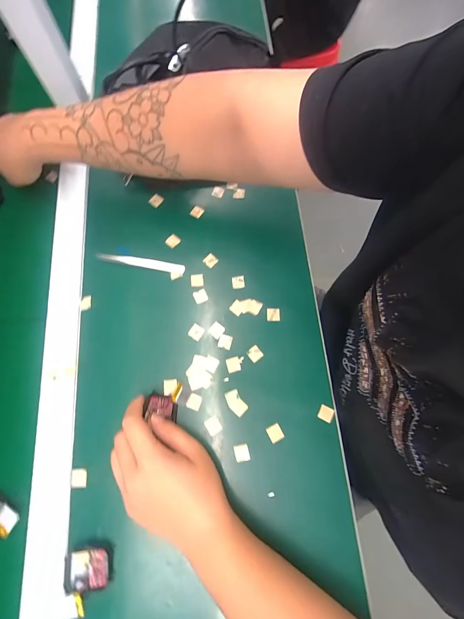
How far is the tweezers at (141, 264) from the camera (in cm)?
37.9
